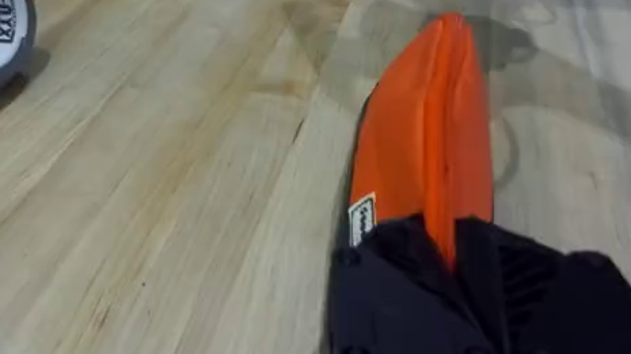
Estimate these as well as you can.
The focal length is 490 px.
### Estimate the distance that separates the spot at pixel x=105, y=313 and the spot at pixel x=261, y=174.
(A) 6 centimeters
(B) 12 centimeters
B

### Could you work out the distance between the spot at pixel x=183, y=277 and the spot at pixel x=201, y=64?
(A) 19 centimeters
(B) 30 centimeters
A

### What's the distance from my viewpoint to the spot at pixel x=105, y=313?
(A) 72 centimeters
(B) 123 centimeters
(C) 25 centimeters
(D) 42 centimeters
C

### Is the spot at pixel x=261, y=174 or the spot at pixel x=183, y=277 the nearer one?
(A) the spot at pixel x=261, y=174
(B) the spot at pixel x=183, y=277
B

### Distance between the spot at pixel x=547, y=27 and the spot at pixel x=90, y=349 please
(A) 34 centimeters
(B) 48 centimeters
B

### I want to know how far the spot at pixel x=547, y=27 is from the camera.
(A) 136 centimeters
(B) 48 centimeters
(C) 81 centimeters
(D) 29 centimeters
B

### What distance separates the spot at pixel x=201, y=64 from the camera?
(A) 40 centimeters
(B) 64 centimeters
A

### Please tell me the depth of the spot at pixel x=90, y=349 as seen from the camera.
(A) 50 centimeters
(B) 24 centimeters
B

